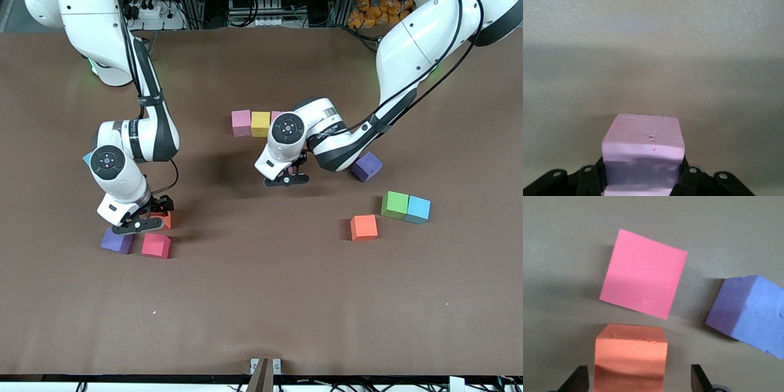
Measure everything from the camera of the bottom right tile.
Query: how to center the jaws on the purple block at column 752, row 314? left or right, up or down, how much
[centimetres] Return JSON. Positive means right and up.
Result: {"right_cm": 10.0, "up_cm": 5.1}
Query: how far left or right do the fingers have to go to be in line with the orange block at column 629, row 368
[centimetres] Return JSON. Use signs: + is right.
Result: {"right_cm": -0.7}
